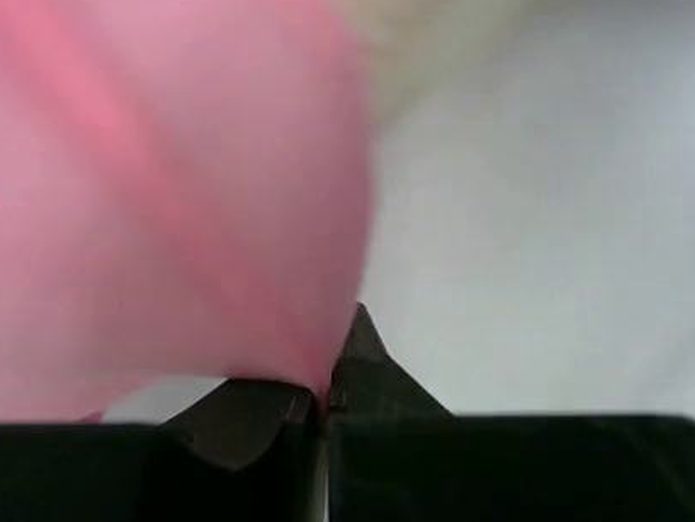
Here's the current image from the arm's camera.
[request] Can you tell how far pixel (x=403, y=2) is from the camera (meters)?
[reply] It's roughly 0.211 meters from the lens.
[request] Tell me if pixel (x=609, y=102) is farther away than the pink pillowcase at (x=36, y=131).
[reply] Yes
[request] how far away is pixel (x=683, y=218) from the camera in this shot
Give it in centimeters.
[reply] Close to 26.8 centimeters.
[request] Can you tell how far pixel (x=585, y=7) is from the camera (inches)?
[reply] Roughly 9.1 inches from the viewpoint.
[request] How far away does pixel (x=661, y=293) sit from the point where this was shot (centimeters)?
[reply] Roughly 27.9 centimeters.
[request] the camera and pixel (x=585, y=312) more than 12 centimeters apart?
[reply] Yes
